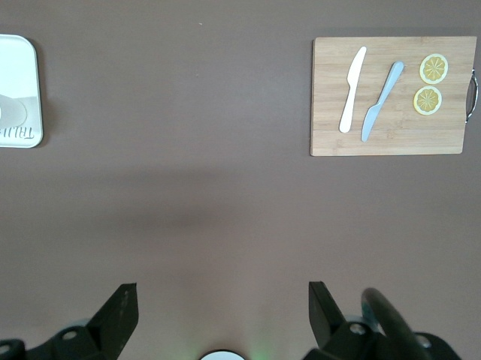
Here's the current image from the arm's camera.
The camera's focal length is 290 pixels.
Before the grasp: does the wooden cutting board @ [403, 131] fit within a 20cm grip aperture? no
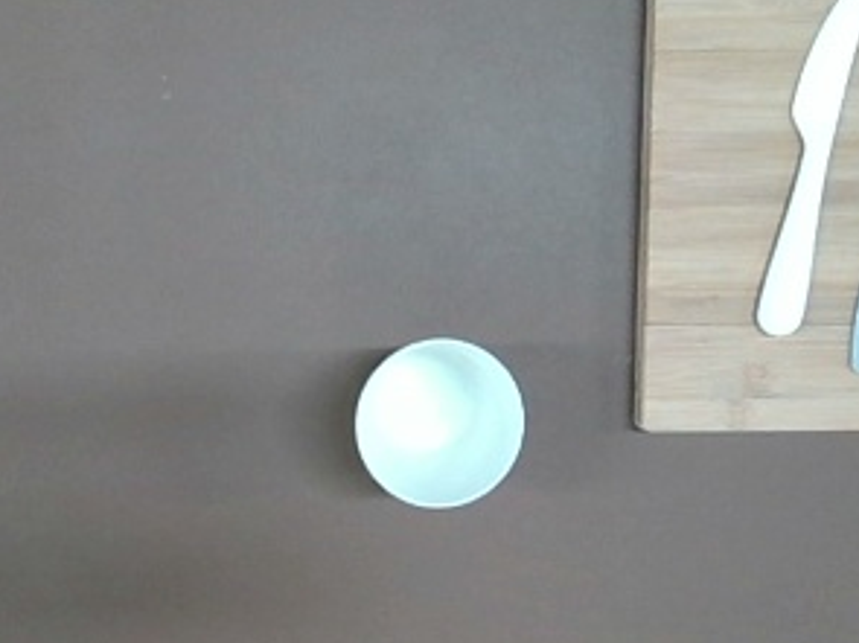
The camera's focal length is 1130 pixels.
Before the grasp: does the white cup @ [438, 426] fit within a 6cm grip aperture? no
